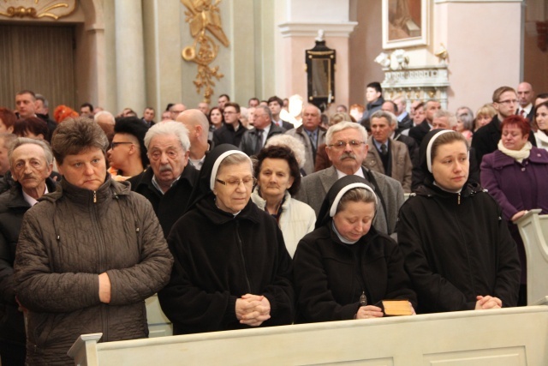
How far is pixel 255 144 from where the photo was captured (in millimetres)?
10695

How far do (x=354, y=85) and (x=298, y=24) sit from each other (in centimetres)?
528

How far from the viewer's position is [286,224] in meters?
4.88

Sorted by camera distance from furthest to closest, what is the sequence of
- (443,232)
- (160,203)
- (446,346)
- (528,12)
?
(528,12)
(160,203)
(443,232)
(446,346)

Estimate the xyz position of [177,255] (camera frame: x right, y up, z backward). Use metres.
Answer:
(-0.46, -0.35, -3.88)

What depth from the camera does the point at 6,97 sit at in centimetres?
1761

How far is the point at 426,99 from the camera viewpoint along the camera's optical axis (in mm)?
14133

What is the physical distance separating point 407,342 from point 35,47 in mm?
15871

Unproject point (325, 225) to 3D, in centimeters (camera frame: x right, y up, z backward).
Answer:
(27, -22, -416)

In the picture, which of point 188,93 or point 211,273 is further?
point 188,93

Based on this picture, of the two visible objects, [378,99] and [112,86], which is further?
[112,86]

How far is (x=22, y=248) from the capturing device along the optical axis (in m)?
3.49

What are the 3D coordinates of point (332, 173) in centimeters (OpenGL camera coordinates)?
(40, 6, -552)

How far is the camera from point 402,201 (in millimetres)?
5453

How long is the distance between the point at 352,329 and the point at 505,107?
233 inches

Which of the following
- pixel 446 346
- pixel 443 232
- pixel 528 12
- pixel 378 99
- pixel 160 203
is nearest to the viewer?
pixel 446 346

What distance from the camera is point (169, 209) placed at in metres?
4.98

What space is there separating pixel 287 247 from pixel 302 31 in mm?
12245

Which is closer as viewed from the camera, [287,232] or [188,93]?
[287,232]

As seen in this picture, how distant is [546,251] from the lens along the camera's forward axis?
19.7ft

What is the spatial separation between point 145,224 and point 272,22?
14.2 m

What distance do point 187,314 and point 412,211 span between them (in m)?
1.31

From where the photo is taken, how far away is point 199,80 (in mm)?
17312
